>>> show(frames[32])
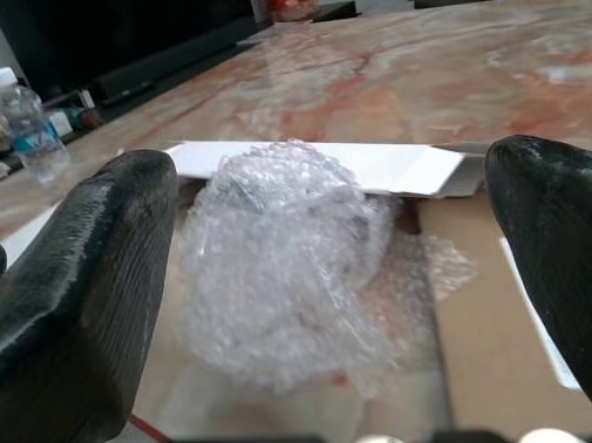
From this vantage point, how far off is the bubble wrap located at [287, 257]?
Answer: about 158 mm
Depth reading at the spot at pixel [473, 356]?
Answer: about 173 mm
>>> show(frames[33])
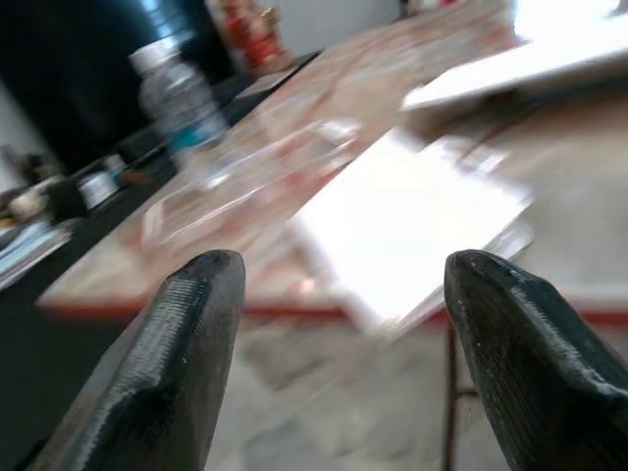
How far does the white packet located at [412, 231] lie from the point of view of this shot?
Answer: about 207 mm
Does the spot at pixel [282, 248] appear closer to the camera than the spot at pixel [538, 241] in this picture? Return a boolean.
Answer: false
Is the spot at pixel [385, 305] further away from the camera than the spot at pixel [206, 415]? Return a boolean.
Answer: true
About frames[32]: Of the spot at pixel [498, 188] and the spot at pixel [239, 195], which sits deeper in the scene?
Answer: the spot at pixel [239, 195]
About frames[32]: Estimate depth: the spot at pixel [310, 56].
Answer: about 705 mm
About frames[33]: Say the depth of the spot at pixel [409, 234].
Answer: about 206 mm
